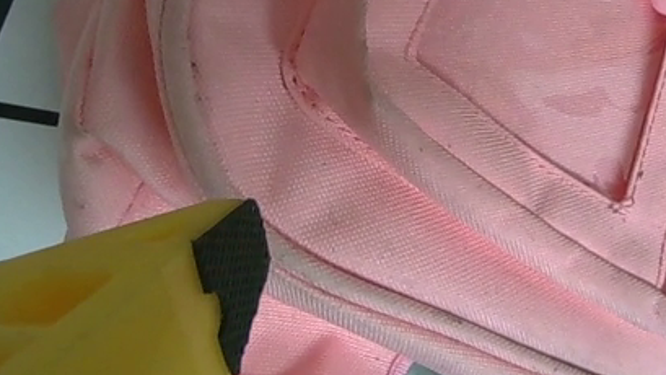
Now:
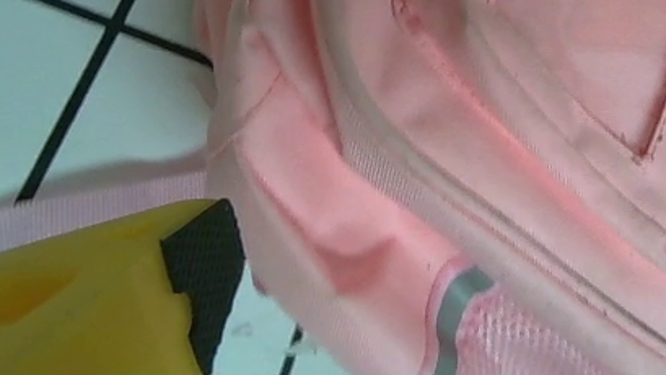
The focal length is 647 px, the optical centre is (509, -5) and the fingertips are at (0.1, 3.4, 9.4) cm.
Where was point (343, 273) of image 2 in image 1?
out of view
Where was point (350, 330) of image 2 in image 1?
out of view
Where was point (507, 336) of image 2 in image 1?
out of view
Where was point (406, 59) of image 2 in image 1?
[305, 144]
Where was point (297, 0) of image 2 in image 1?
[147, 91]
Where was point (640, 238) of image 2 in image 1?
[625, 305]
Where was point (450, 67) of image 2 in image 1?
[365, 144]
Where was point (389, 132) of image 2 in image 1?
[286, 252]
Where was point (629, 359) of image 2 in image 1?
out of view
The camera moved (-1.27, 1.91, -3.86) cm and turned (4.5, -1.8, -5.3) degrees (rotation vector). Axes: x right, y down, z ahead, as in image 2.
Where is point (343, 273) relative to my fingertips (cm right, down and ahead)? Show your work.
Match in image 1: out of view, so can't triangulate
Estimated depth ≈ 17.0 cm
Right of the camera = (x - centre x) * depth / focal length = (343 - 509) * 17.0 / 647 = -4.4 cm
Down from the camera = (y - centre y) * depth / focal length = (273 - (-5)) * 17.0 / 647 = 7.3 cm
From the fingertips = (right, down, depth) - fingertips = (-4.4, 7.3, 17.0) - (0.1, 3.4, 9.4) = (-4.5, 3.9, 7.6) cm
Would closing now pinch that exact spot? no
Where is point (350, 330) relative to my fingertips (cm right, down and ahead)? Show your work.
Match in image 1: out of view, so can't triangulate
Estimated depth ≈ 16.6 cm
Right of the camera = (x - centre x) * depth / focal length = (350 - 509) * 16.6 / 647 = -4.1 cm
Down from the camera = (y - centre y) * depth / focal length = (330 - (-5)) * 16.6 / 647 = 8.6 cm
From the fingertips = (right, down, depth) - fingertips = (-4.1, 8.6, 16.6) - (0.1, 3.4, 9.4) = (-4.2, 5.2, 7.2) cm
Would closing now pinch that exact spot? no
